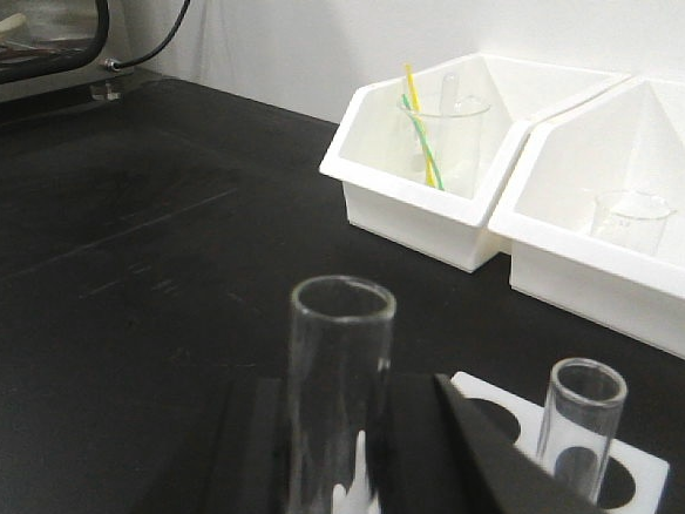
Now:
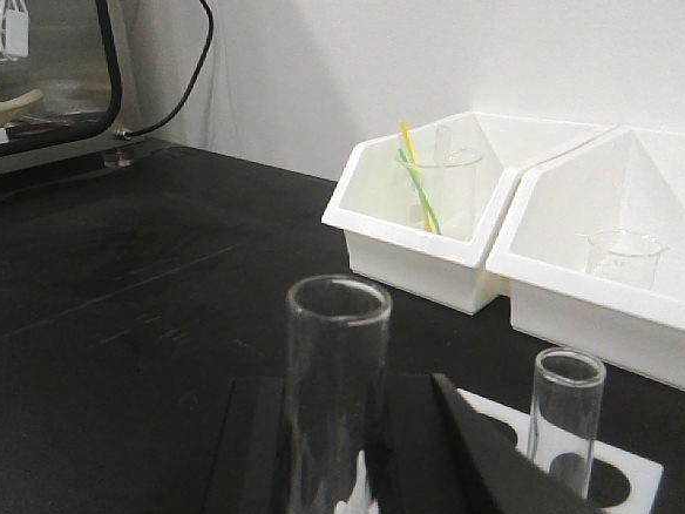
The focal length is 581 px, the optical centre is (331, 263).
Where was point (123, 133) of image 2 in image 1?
[111, 64]
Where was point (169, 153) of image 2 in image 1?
[160, 86]
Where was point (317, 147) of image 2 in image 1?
[315, 85]
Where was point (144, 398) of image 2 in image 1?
[137, 352]
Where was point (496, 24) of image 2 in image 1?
out of view
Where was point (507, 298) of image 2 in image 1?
[507, 256]
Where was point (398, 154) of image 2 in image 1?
[401, 100]
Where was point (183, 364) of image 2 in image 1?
[176, 317]
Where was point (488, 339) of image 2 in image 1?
[486, 299]
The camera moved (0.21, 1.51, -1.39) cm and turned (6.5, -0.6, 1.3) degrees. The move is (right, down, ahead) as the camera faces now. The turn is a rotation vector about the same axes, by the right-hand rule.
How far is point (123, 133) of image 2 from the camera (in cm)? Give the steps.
In image 1: (111, 64)
Lens distortion: small
Without the rotation = (111, 64) rotated by (-6.5, 0.6, -1.3) degrees = (121, 141)
Disparity in y = 141 - 133 = 8 px, too small to triangulate
Depth by eye ≈ 91.3 cm
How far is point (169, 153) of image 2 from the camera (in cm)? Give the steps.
In image 1: (160, 86)
Lens distortion: small
Without the rotation = (160, 86) rotated by (-6.5, 0.6, -1.3) degrees = (168, 160)
Disparity in y = 160 - 153 = 7 px, too small to triangulate
Depth by eye ≈ 104.0 cm
